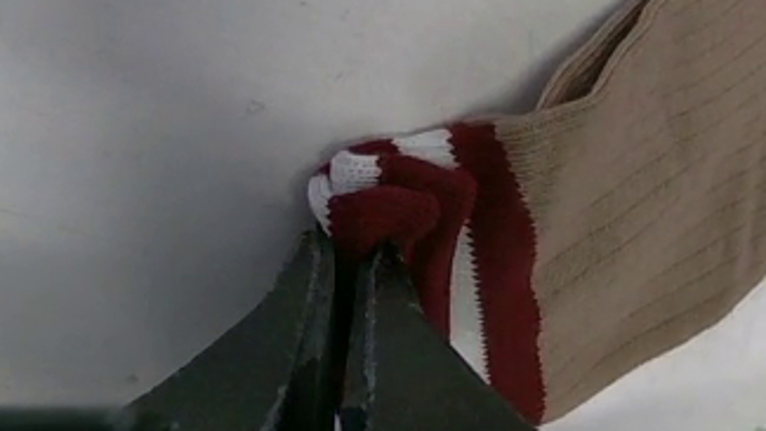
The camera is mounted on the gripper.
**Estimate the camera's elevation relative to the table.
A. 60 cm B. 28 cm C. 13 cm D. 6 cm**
C

